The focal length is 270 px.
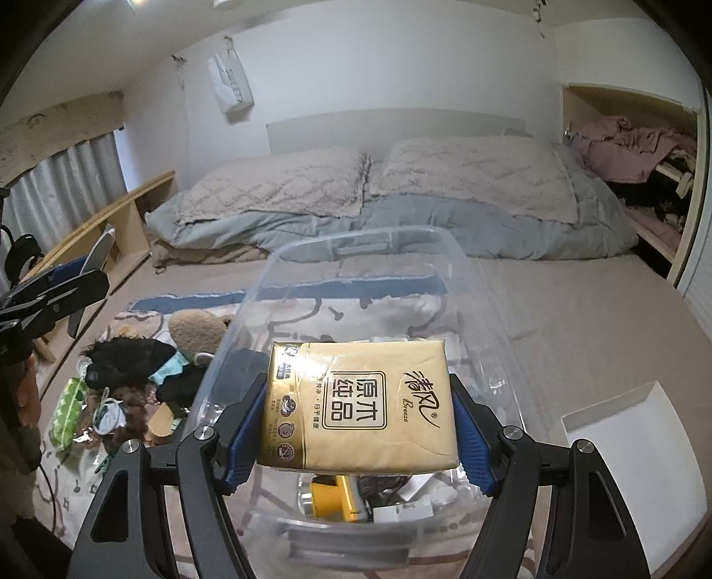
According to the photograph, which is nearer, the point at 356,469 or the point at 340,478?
the point at 356,469

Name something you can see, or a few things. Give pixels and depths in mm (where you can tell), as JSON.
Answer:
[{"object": "brown plush", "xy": [196, 330], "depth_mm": 408}, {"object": "white box", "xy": [632, 446]}, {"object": "clear bin", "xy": [356, 241]}, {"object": "patterned blanket", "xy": [67, 481]}, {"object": "gold tissue pack", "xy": [361, 401], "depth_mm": 92}, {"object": "green packet", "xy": [67, 410]}]

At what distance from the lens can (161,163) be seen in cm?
102.0

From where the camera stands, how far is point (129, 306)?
660 mm

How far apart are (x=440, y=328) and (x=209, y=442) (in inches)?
17.97

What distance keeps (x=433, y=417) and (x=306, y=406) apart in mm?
44

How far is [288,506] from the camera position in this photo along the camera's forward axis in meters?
0.28

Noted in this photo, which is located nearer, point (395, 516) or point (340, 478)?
point (395, 516)

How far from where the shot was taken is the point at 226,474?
0.06 metres

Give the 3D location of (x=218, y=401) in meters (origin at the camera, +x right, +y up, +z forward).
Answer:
(-0.125, -0.084, 0.212)

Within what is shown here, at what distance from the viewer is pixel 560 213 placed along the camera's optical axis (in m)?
0.63

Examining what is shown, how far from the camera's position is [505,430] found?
0.07 metres

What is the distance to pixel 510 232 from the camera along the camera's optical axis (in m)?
0.68

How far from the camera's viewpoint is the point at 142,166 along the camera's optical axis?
101.1 centimetres

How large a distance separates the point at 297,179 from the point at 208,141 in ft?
2.26

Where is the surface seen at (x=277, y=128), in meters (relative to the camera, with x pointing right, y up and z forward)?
(-0.353, 0.769, 0.973)

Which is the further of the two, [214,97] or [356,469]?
[214,97]

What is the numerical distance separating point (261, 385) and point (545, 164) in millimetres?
1002
